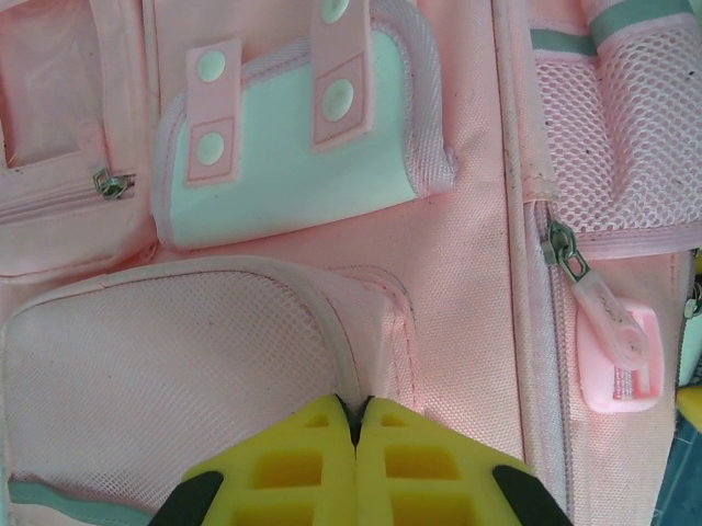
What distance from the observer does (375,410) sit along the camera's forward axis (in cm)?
8.3

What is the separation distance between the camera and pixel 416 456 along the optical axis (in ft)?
0.233

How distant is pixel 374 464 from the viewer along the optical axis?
0.064 meters

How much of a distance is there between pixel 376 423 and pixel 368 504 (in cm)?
2.4

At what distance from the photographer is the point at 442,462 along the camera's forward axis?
2.76 inches

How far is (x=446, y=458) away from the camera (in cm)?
6.9

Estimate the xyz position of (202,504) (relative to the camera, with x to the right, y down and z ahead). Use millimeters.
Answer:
(-19, 31, 55)

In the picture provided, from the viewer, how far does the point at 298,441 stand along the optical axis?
0.072 metres

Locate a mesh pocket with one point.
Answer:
(165, 362)

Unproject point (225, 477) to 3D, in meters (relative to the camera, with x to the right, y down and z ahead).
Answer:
(-0.018, 0.031, 0.061)

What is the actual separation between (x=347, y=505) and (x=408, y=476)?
1.9 cm

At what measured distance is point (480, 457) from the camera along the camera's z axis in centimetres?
6.6

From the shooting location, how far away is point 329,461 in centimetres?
6.6

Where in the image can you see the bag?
(461, 252)

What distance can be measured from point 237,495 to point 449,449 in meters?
0.033
